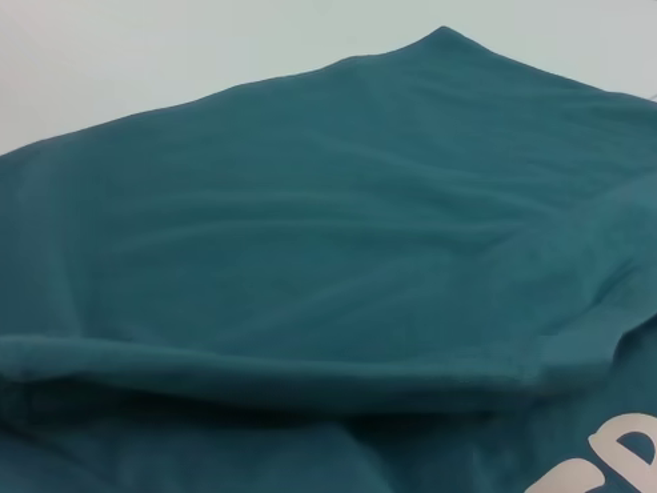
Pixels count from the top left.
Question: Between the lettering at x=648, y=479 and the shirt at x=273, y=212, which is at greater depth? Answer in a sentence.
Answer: Of the lettering at x=648, y=479 and the shirt at x=273, y=212, the one sitting further away is the shirt.

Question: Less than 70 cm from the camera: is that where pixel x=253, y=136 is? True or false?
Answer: True

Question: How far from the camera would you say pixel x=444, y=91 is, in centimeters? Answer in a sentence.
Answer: Measured from the camera, pixel x=444, y=91 is 57.4 cm away.

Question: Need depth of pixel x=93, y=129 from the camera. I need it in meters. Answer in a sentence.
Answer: Relative to the camera, pixel x=93, y=129 sits at a depth of 0.511 m.

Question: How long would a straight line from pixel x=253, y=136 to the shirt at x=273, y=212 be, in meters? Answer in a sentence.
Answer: The distance of pixel x=253, y=136 from the shirt at x=273, y=212 is about 0.095 m.

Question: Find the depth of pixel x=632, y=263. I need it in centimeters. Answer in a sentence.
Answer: Along the camera's viewing axis, pixel x=632, y=263 is 39.7 cm out.

